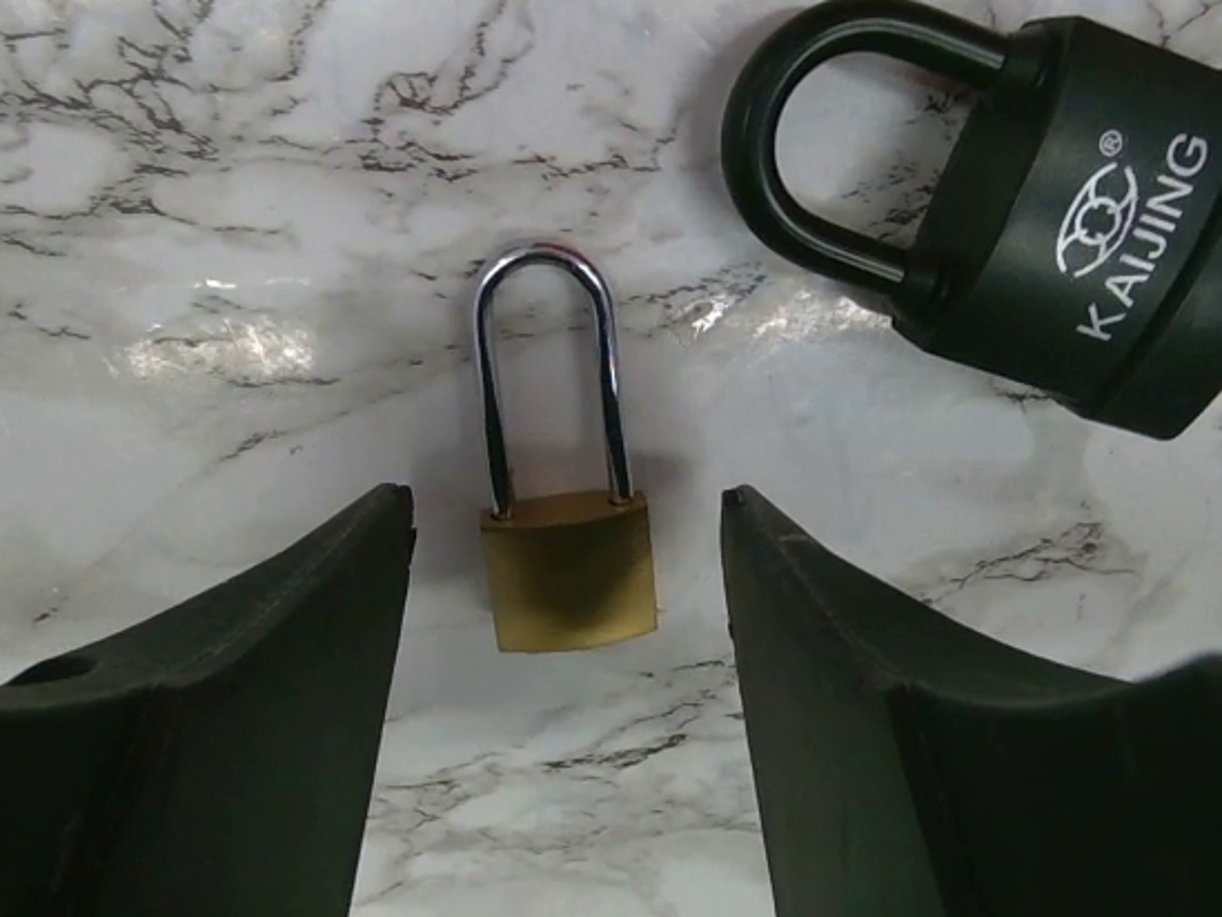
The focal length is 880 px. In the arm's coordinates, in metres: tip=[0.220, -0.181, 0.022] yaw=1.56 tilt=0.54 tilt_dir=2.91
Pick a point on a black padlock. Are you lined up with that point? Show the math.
Black padlock: pixel (1109, 250)
Spot straight below the gripper: (560, 477)
Gap right in the image ~ 0.081 m
Gap up in the image ~ 0.044 m
Image right, in the arm's axes = (cos(yaw), sin(yaw)) = (cos(1.56), sin(1.56)) = (0.011, 1.000)
Image up, in the arm's axes = (-sin(yaw), cos(yaw)) = (-1.000, 0.011)
Move = gap right * image right + gap up * image up = 0.081 * (0.011, 1.000) + 0.044 * (-1.000, 0.011) = (-0.043, 0.081) m
New position = tip + move = (0.220, -0.181) + (-0.043, 0.081) = (0.177, -0.100) m
Distance to move = sqrt((-0.043)**2 + 0.081**2) = 0.092 m
Lined up (within 0.02 m)? 0.092 >= 0.02, so no
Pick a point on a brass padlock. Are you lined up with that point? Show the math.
Brass padlock: pixel (568, 555)
Spot straight below the gripper: (560, 477)
Gap right in the image ~ 0.001 m
Gap up in the image ~ -0.010 m
Image right, in the arm's axes = (cos(yaw), sin(yaw)) = (cos(1.56), sin(1.56)) = (0.011, 1.000)
Image up, in the arm's axes = (-sin(yaw), cos(yaw)) = (-1.000, 0.011)
Move = gap right * image right + gap up * image up = 0.001 * (0.011, 1.000) + (-0.010) * (-1.000, 0.011) = (0.010, 0.001) m
New position = tip + move = (0.220, -0.181) + (0.010, 0.001) = (0.230, -0.180) m
Distance to move = sqrt(0.010**2 + 0.001**2) = 0.010 m
Lined up (within 0.02 m)? 0.010 < 0.02, so yes
